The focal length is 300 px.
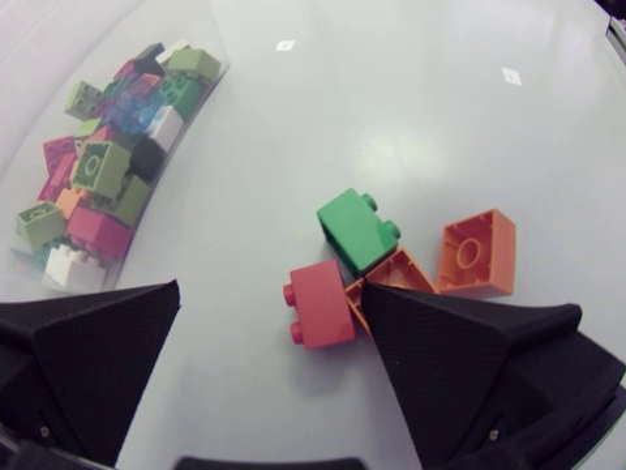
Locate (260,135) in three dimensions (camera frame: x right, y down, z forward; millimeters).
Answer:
(-34, -66, 185)

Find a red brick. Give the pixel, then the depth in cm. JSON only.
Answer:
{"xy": [321, 303], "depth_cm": 10.8}

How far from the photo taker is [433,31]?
19.9cm

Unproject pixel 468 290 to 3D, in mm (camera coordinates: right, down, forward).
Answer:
(65, 23, 109)

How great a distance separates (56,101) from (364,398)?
0.201 m

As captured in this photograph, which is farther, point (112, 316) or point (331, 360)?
point (331, 360)

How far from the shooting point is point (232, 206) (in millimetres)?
168

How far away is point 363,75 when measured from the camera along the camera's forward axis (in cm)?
19.0

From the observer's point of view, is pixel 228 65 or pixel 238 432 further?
pixel 228 65

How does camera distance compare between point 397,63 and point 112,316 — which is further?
point 397,63

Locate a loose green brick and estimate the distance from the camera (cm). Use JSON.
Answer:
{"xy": [356, 227], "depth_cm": 11.6}

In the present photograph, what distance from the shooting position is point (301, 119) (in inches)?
7.23

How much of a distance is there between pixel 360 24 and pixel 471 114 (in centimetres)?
13.7

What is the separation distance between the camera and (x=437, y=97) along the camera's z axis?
0.172 m

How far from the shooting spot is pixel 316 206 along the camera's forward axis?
0.519 ft

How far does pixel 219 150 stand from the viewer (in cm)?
18.6

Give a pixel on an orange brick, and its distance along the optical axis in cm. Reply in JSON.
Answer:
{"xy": [398, 273], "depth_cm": 12.1}

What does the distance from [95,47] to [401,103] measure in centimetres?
18.5

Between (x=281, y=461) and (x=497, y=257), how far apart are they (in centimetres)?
13.0

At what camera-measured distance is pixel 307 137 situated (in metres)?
0.177
